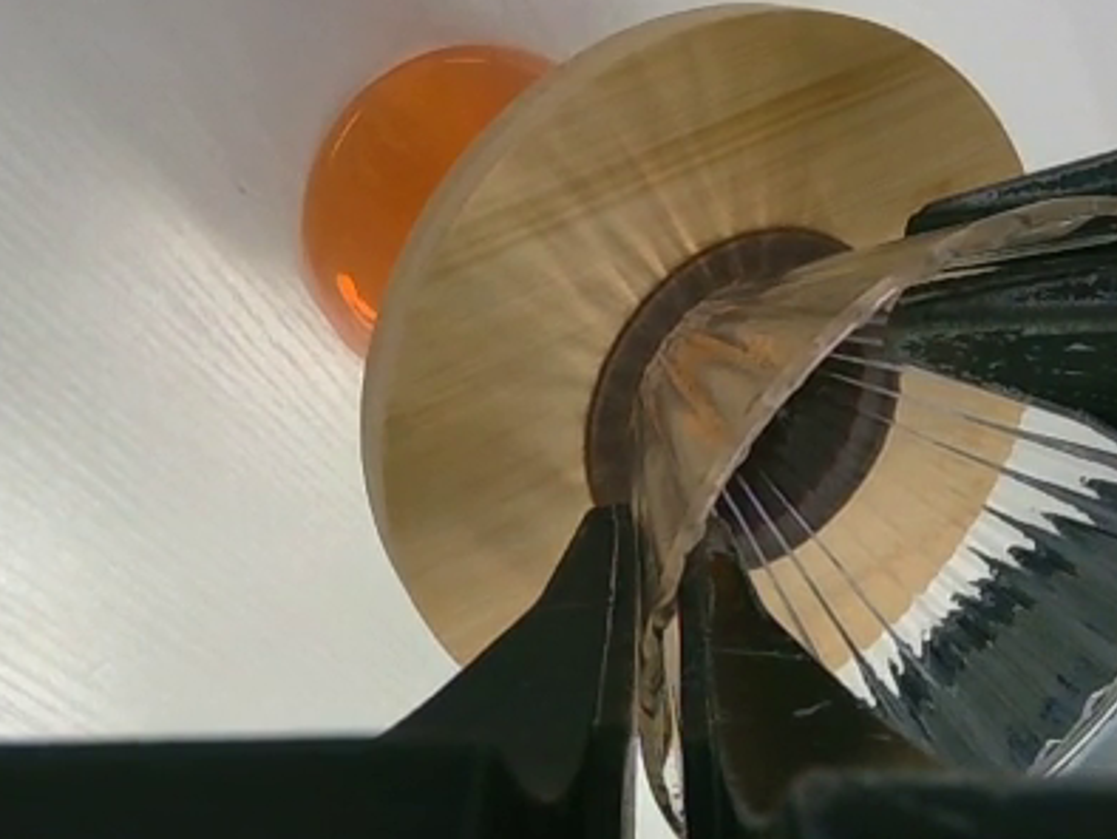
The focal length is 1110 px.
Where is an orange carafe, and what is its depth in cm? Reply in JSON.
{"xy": [415, 120], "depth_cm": 26.4}
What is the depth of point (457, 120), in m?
0.268
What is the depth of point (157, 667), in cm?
28.9
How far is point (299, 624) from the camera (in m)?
0.305
